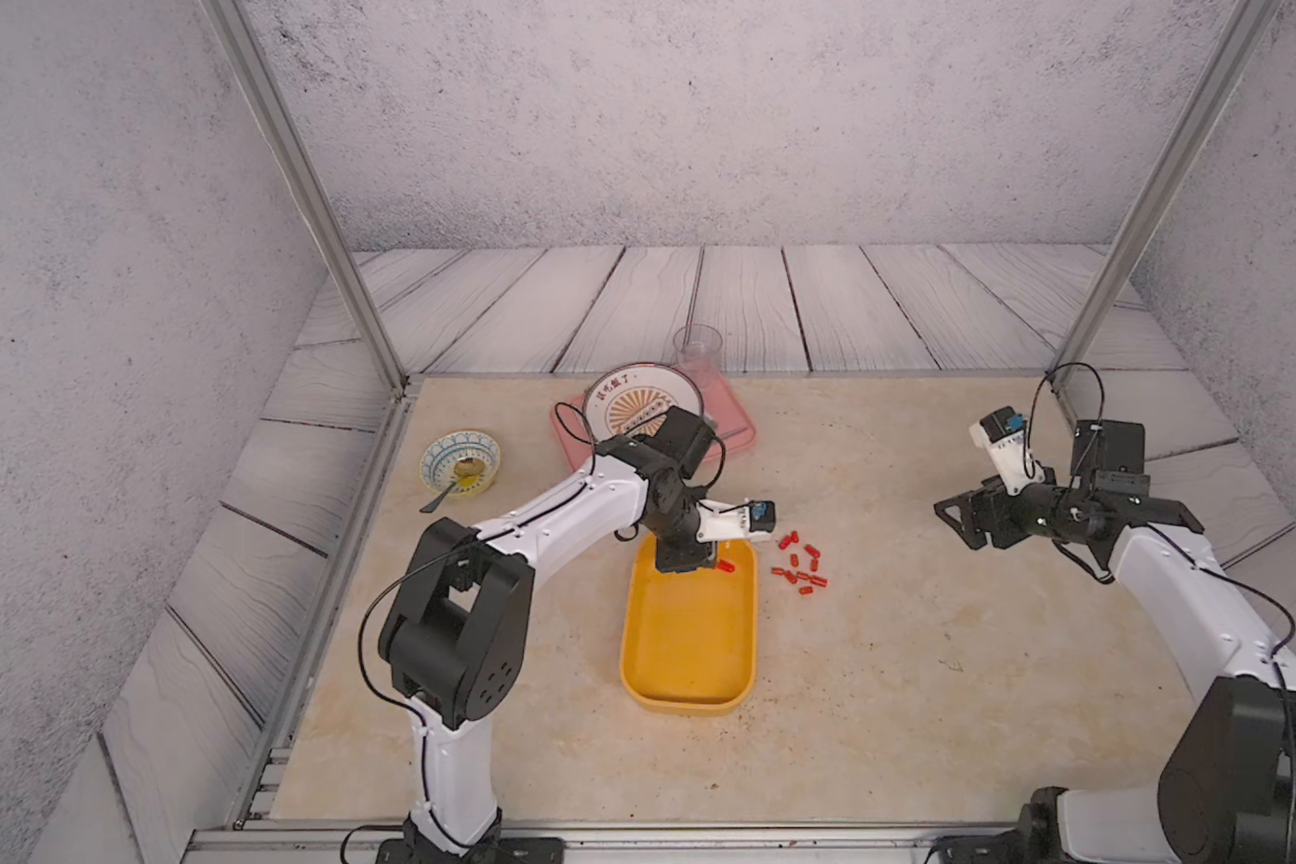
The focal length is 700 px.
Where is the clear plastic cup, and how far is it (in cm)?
(698, 347), 122.3 cm
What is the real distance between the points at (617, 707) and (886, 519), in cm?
47.7
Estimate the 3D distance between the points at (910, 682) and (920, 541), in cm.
21.5
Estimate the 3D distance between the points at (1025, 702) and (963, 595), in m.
0.15
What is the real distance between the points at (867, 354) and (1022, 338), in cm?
26.7
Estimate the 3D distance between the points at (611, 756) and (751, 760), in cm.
16.5
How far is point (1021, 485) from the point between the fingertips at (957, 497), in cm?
10.4
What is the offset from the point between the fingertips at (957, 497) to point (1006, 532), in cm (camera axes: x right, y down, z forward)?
1.5, 2.9, -10.1
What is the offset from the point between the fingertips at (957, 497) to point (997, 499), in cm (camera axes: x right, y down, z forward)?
0.2, -0.8, -10.8
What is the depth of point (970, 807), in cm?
79.8
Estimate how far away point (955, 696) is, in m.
0.88
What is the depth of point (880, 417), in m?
1.18
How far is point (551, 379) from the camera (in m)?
1.25
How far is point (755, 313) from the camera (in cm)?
117.8
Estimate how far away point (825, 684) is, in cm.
88.7
